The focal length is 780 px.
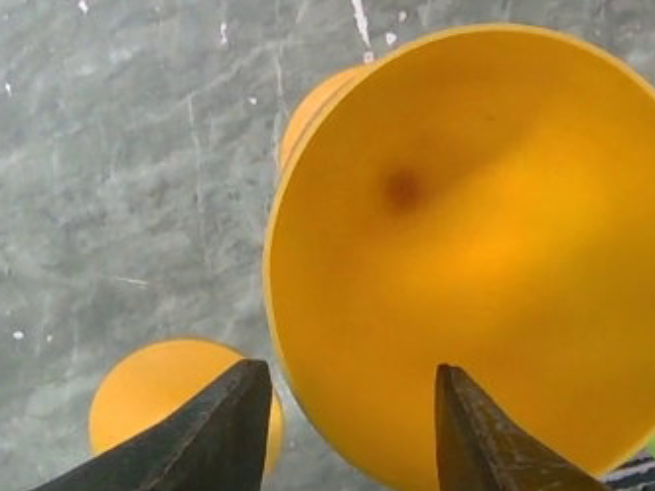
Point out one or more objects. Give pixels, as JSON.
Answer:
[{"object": "orange wine glass", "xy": [494, 249]}]

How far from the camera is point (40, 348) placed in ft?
0.971

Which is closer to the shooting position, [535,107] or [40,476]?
[535,107]

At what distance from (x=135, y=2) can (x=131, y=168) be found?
5.7 centimetres

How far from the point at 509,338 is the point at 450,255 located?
0.078 ft

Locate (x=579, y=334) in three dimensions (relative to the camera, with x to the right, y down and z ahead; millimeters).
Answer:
(55, 19, 164)

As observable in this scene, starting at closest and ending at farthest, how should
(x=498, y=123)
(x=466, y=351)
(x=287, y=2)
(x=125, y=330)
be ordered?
(x=498, y=123) → (x=466, y=351) → (x=287, y=2) → (x=125, y=330)

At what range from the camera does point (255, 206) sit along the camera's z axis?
290mm

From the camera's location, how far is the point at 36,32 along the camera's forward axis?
0.272m

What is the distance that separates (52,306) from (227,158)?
0.086 metres

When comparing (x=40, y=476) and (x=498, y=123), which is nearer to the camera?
(x=498, y=123)

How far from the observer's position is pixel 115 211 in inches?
11.30

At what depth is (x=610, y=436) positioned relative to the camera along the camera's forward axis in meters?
0.142

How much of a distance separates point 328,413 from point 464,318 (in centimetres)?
5.5

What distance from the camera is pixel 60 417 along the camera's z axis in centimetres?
30.2

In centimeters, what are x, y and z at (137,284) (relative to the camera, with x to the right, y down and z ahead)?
(-7.0, 1.5, 29.3)

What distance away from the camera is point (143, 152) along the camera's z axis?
0.283 metres

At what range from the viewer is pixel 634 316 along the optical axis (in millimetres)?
151
